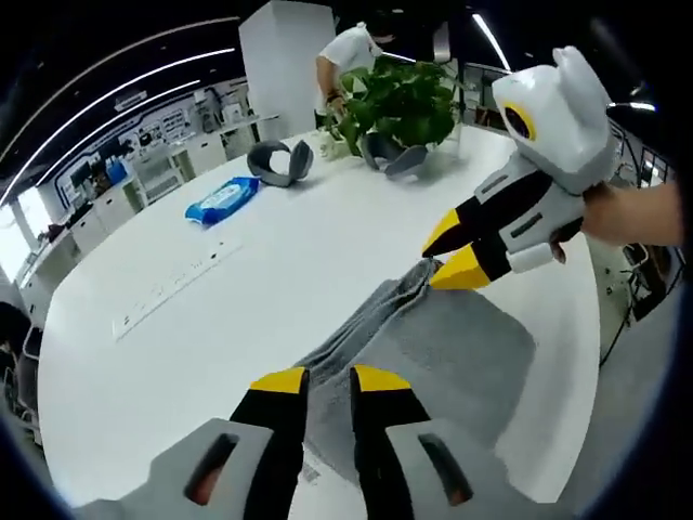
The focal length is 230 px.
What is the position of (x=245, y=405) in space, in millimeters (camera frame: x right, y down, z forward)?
(-34, 51, 66)

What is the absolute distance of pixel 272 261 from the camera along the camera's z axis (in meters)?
0.319

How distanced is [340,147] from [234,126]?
2.507 metres

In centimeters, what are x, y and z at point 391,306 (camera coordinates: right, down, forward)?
(5.1, 4.0, 21.3)

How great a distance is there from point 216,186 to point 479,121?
728.3cm

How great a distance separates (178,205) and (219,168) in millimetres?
280

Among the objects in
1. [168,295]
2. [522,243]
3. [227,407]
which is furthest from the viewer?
[168,295]

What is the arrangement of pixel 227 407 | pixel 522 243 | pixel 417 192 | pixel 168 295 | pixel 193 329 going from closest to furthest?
pixel 522 243 < pixel 227 407 < pixel 193 329 < pixel 168 295 < pixel 417 192

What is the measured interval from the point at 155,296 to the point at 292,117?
290.7cm

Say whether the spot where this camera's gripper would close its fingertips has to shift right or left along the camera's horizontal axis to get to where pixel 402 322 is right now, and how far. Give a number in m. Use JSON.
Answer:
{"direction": "right", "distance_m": 0.061}

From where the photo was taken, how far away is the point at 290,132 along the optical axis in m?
2.616

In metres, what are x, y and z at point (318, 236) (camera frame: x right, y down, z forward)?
(-0.029, -0.041, 0.350)

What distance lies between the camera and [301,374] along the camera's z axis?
96 mm

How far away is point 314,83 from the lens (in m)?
2.280

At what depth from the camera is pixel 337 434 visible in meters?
0.138

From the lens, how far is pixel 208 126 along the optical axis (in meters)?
2.375

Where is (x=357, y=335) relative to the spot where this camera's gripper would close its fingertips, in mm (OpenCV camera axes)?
(20, 12, 69)

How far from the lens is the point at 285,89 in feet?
7.311

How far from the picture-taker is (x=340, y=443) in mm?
134

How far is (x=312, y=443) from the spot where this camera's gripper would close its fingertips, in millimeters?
91

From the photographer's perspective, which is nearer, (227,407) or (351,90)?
(227,407)

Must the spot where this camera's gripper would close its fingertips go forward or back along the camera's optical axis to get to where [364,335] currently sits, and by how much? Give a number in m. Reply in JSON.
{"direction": "forward", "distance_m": 0.069}

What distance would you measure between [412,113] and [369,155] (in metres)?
0.153

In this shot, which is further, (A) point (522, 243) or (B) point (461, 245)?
(B) point (461, 245)

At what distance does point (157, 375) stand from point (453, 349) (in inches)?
12.89

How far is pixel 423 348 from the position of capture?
0.180 metres

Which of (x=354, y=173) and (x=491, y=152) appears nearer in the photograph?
(x=354, y=173)
